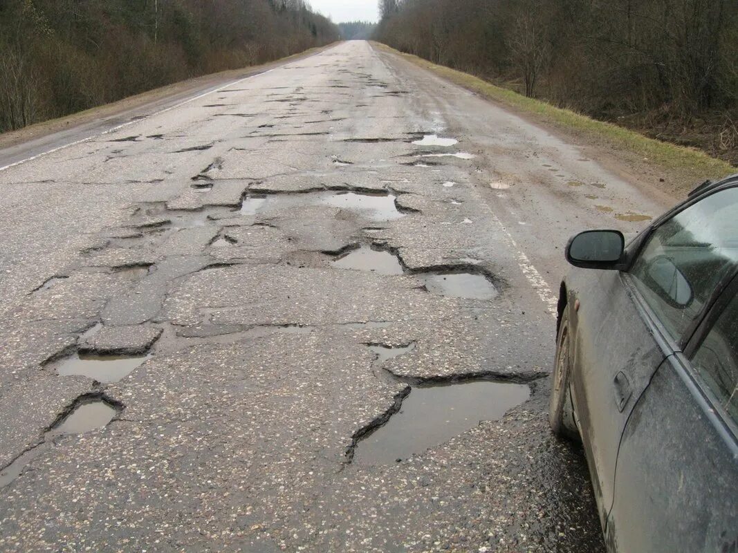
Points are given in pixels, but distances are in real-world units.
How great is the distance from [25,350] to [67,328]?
336mm

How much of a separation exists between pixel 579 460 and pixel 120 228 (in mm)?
4866

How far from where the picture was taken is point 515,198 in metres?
7.43

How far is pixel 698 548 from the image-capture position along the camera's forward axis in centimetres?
125

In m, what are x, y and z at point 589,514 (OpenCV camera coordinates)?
(0.82, 0.89, 2.47)

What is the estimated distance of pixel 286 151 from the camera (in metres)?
9.77

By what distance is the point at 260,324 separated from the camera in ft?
13.7

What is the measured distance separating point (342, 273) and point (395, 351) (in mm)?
1376

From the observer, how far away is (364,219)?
21.2 feet

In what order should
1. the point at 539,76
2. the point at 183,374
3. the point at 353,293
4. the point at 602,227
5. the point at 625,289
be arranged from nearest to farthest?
the point at 625,289 → the point at 183,374 → the point at 353,293 → the point at 602,227 → the point at 539,76

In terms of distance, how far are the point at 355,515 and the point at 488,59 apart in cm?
3550

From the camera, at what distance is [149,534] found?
2.41 m

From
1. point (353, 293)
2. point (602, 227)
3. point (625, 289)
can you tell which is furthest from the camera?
point (602, 227)

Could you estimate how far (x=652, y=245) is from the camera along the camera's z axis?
93.6 inches

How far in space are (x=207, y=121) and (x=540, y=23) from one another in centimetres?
1472

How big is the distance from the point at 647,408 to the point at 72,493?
218 centimetres

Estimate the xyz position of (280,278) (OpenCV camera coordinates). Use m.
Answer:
(-0.66, 0.01, 4.96)

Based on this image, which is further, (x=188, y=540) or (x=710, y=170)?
(x=710, y=170)

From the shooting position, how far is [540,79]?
23562 millimetres

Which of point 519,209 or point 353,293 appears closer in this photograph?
point 353,293

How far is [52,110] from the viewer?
17047 mm

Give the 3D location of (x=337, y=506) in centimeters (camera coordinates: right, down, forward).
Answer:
(-12, 88, 254)
